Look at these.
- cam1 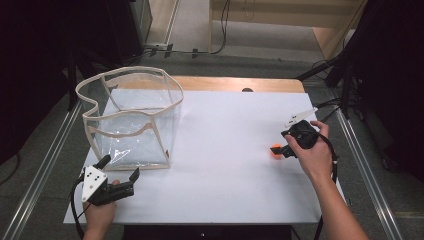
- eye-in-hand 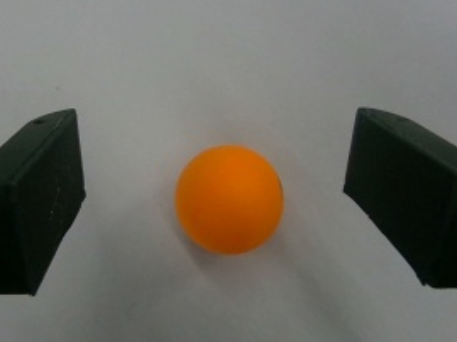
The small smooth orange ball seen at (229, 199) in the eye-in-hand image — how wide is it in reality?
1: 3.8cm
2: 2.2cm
1
